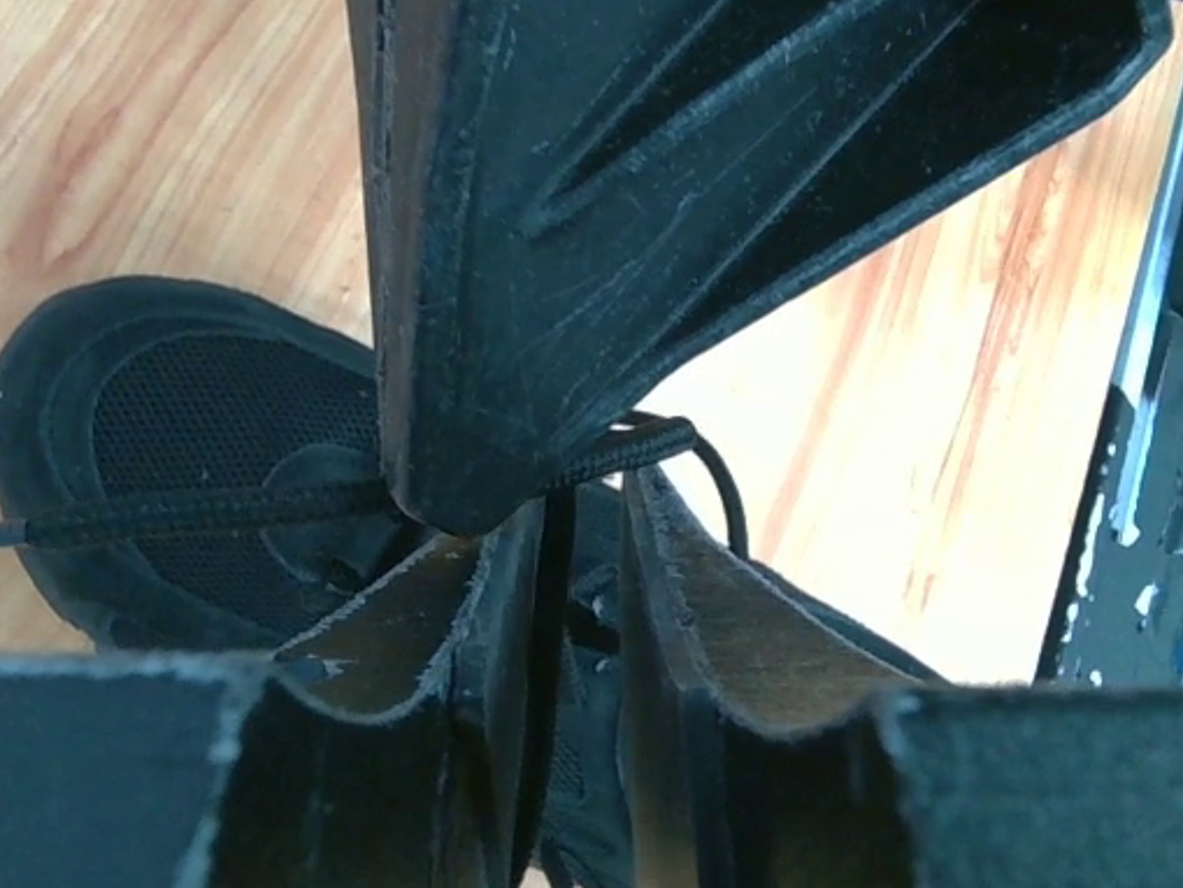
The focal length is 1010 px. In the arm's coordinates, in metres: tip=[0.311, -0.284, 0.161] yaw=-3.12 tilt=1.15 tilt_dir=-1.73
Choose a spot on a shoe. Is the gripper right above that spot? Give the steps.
Shoe: at (168, 387)
Spot straight below the gripper: (385, 525)
Error right in the picture ≈ -0.060 m
Error up in the picture ≈ 0.023 m
Picture right, in the arm's axes = (cos(yaw), sin(yaw)) = (cos(-3.12), sin(-3.12)) = (-1.000, -0.022)
Picture up, in the arm's axes = (-sin(yaw), cos(yaw)) = (0.022, -1.000)
Move = error right × picture right + error up × picture up = -0.060 × (-1.000, -0.022) + 0.023 × (0.022, -1.000) = (0.061, -0.022) m
Target = tip + move = (0.311, -0.284) + (0.061, -0.022) = (0.372, -0.306) m
Distance to move = √(0.061² + (-0.022)²) = 0.065 m
Lined up (within 0.02 m)? 0.065 ≥ 0.02, so no
